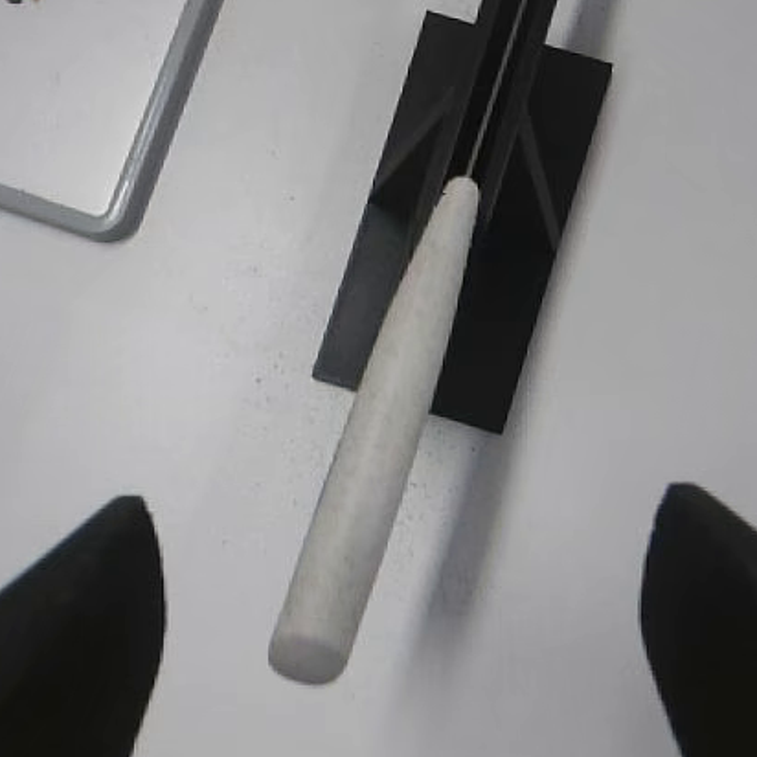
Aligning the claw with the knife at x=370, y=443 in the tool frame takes 0.3 inches left and 1.1 inches down.
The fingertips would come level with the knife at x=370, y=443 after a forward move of 3.3 inches.
